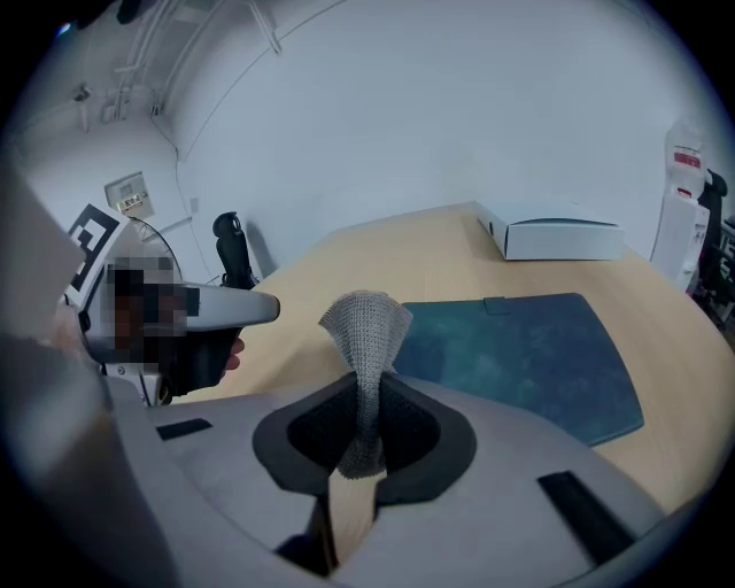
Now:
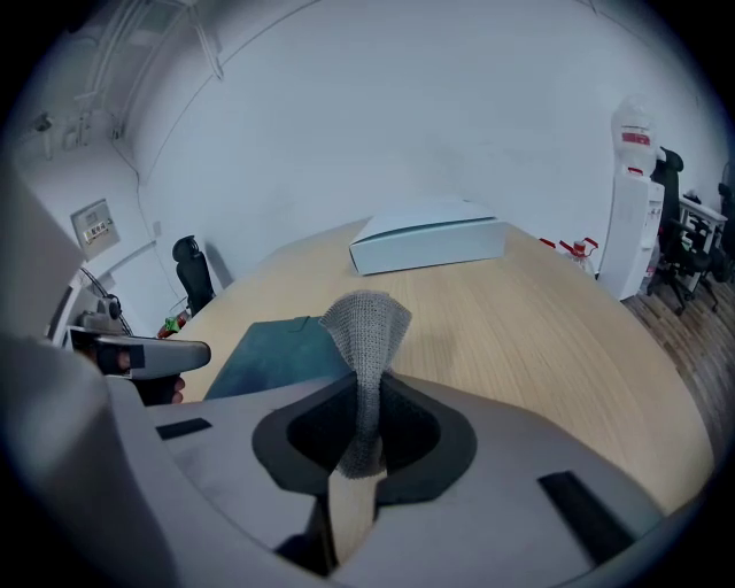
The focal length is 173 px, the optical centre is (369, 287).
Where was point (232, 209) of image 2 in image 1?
[282, 187]
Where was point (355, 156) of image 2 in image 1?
[430, 143]
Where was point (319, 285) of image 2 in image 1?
[453, 267]
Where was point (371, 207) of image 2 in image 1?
[441, 197]
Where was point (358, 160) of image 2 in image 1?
[433, 147]
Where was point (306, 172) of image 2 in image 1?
[373, 154]
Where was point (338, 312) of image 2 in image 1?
on the gripper
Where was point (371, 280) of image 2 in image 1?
[524, 267]
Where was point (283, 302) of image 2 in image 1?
[409, 282]
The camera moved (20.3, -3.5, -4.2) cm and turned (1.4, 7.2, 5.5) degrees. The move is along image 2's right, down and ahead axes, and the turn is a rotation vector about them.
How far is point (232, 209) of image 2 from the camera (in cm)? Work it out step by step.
Same point in image 1: (282, 187)
Lens distortion: too large to triangulate
Estimated depth ~ 99.6 cm
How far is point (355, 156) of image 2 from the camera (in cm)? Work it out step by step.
Same point in image 1: (430, 143)
Lens distortion: too large to triangulate
Estimated depth ~ 73.7 cm
